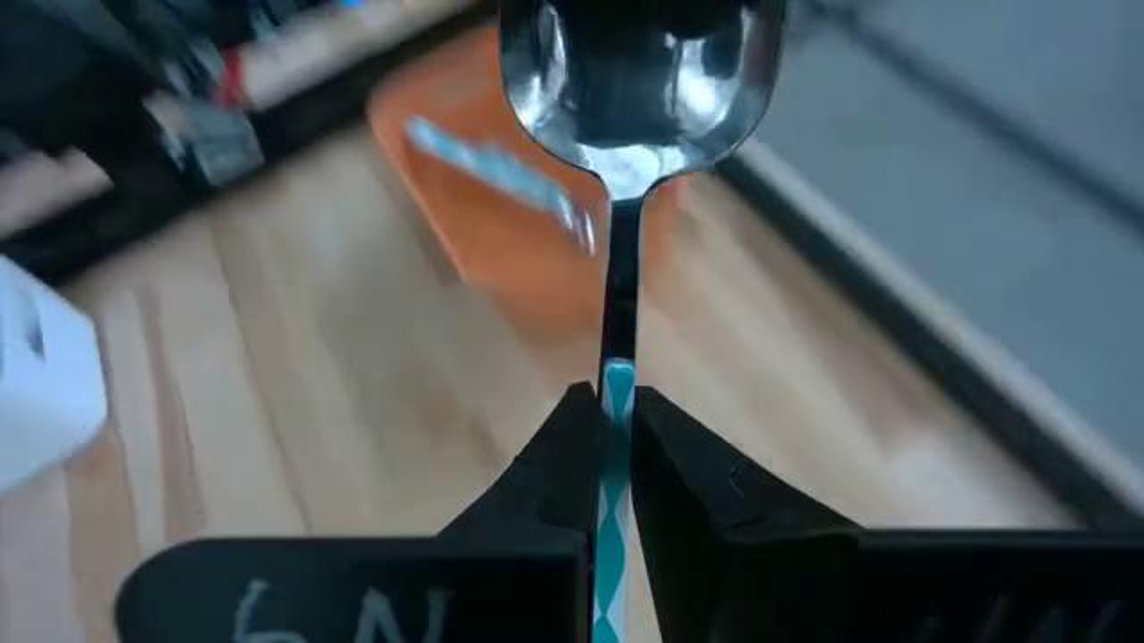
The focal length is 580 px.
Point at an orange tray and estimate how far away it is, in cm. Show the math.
Location: (458, 100)
Opposite edges: (417, 63), (590, 319)
Apparent size = sqrt((590 - 417)^2 + (319 - 63)^2) = 309 px
Actual size ≈ 22.1 cm
Depth = focal length * actual size / apparent size = 580 * 22.1 / 309 = 41.5 cm
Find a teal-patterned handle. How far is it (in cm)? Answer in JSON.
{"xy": [617, 395], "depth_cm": 9.9}
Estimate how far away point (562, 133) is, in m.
0.121
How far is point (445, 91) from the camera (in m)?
0.426
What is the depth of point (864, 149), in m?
1.428
